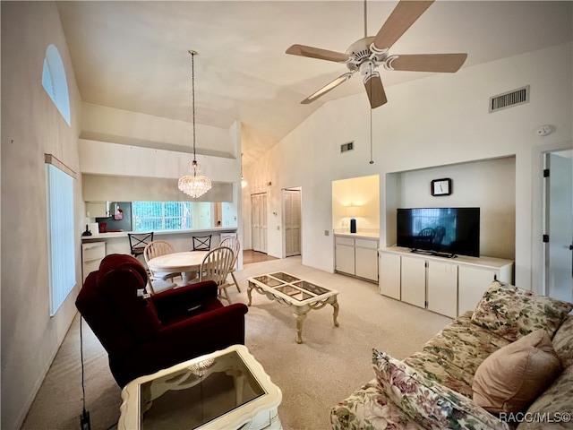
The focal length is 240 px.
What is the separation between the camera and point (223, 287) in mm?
3361

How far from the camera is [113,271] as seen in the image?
142 cm

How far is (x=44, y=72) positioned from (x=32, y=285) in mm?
2381

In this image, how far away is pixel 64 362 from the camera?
2273 millimetres

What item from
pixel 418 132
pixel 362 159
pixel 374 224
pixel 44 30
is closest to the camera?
pixel 44 30

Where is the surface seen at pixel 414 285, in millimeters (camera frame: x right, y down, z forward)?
(1871, 1023, 3457)

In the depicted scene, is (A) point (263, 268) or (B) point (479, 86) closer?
(B) point (479, 86)

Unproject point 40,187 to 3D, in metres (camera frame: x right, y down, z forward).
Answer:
(-2.21, -0.25, 2.14)

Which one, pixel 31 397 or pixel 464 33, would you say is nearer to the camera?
pixel 31 397

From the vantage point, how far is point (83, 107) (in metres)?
4.56

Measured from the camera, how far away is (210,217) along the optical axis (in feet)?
24.7

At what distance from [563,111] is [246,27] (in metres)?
3.53

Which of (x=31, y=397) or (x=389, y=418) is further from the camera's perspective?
(x=31, y=397)

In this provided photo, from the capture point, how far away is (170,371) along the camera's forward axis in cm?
140

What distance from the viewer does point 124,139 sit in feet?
16.1

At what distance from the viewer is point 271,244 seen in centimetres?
726

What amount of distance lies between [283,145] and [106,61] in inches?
154

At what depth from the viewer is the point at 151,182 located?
532cm

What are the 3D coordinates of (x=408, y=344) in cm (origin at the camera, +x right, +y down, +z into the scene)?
(129, 136, 250)

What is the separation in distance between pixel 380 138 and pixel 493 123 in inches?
59.9

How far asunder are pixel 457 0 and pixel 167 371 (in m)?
3.67

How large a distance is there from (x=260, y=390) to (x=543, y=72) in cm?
401

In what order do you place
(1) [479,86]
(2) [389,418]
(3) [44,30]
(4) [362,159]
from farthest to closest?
(4) [362,159] → (1) [479,86] → (3) [44,30] → (2) [389,418]
